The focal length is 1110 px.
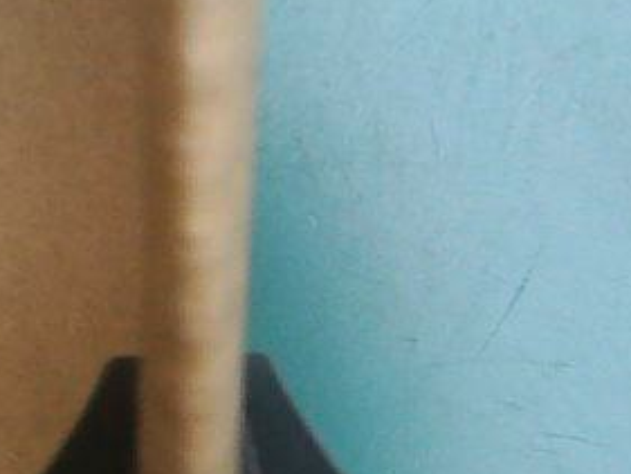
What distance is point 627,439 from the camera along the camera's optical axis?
1.175 feet

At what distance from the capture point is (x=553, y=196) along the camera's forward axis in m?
0.36

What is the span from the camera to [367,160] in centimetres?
36.6

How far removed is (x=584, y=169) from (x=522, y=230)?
0.03m

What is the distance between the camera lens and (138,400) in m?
0.11

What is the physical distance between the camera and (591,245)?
0.36m

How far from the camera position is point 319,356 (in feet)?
1.18

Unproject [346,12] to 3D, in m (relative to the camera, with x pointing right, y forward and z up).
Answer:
(0.011, 0.369, 0.075)

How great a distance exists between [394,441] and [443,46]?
0.418ft

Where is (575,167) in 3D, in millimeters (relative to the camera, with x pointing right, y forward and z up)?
(81, 364, 23)

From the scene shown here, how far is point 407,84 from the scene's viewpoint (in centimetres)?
36.7

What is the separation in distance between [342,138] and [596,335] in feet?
0.32

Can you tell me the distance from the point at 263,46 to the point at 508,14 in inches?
3.14

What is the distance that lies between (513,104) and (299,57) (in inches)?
2.76

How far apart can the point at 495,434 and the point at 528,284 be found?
0.156 feet

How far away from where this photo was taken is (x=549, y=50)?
1.204 ft

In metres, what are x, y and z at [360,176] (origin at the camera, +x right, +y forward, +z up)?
(0.015, 0.365, 0.020)

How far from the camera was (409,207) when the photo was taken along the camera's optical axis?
14.33 inches
